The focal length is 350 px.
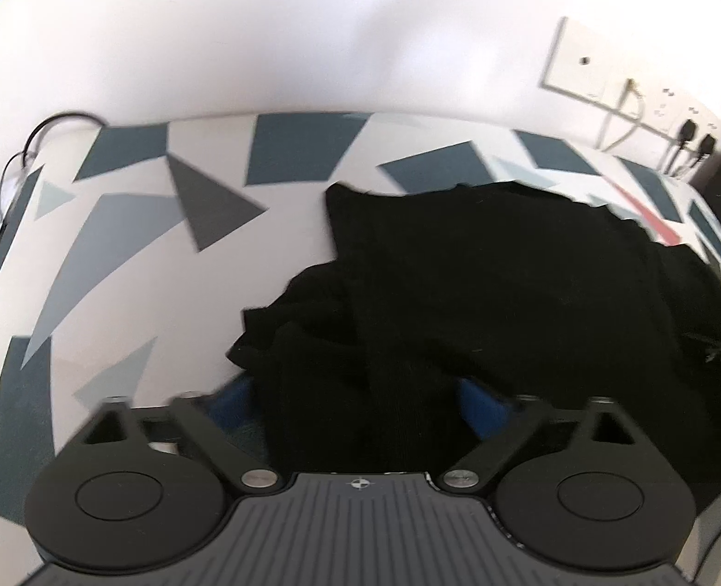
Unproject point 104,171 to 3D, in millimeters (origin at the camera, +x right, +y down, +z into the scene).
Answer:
(-247, -117, 249)

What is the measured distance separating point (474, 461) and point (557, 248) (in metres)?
0.185

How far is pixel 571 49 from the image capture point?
26.1cm

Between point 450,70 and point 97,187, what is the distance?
14.44 inches

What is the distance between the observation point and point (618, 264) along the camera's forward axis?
0.201m

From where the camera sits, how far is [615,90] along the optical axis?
0.972 feet

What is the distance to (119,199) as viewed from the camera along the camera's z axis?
0.229 meters

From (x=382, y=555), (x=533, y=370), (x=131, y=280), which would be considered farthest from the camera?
(x=131, y=280)

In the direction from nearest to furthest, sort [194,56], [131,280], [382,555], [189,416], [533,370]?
[382,555] < [189,416] < [533,370] < [131,280] < [194,56]

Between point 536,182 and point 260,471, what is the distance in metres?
0.318

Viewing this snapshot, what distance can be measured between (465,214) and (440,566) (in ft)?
0.669

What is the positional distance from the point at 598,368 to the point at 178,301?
245 mm

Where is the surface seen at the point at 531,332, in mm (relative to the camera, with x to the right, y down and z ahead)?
(91, 21, 167)

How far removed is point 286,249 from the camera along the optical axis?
0.209 meters

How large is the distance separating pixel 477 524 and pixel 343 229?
0.171 meters

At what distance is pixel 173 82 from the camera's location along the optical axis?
26.4 centimetres

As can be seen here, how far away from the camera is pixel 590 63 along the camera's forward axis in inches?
10.67

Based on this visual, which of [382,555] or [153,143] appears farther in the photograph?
[153,143]

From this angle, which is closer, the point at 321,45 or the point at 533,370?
the point at 533,370

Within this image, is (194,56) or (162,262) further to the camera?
(194,56)

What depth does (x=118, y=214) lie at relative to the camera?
0.719 ft

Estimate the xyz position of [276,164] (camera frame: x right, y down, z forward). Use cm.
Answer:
(-6.7, -10.3, 25.8)

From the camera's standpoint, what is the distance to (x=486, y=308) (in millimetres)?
173
